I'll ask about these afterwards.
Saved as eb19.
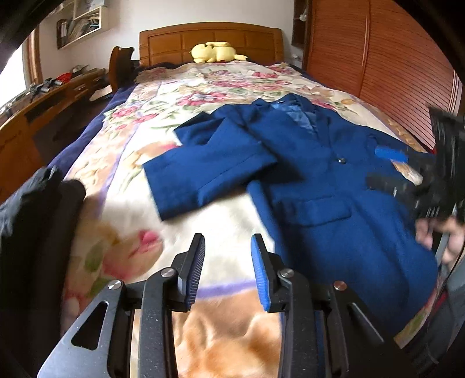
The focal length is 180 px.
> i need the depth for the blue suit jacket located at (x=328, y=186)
10.2 inches.
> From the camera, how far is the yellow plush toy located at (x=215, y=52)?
43.3 inches.
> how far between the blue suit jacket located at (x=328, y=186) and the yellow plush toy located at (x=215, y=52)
56.4 inches.
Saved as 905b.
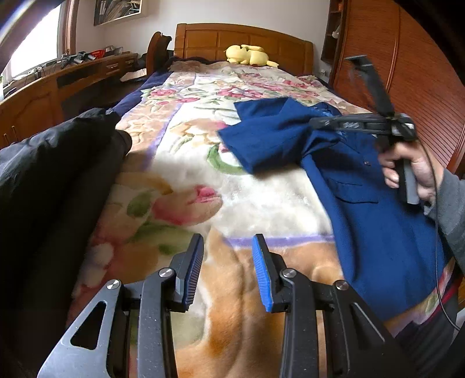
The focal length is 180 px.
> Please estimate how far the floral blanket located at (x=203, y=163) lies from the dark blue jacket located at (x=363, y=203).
10.0 inches.
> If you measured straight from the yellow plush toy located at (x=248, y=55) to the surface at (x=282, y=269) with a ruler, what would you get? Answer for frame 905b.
63.3 inches.
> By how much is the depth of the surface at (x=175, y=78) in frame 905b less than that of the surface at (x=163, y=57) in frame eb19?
15.1 inches.
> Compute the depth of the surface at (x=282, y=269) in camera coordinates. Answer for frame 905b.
3.1 inches.
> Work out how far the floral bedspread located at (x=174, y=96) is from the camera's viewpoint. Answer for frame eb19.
24.9 inches.
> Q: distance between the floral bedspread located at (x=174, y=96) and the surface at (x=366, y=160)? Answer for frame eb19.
27.5 inches.
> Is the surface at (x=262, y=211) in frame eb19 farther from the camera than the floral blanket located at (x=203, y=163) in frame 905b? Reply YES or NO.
NO.
